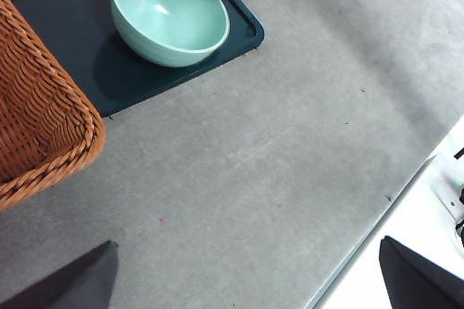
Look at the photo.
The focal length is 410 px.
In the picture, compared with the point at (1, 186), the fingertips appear lower.
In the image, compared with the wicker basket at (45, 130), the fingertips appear lower.
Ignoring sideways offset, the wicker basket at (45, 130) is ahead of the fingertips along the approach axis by 22 centimetres.
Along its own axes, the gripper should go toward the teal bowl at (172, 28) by 9 centimetres to the left and 4 centimetres up.
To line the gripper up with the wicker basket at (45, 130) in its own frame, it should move 17 centimetres to the left and 3 centimetres down.
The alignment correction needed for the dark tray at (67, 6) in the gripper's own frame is 19 centimetres to the left and 6 centimetres up.
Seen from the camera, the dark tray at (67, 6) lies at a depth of 43 centimetres.
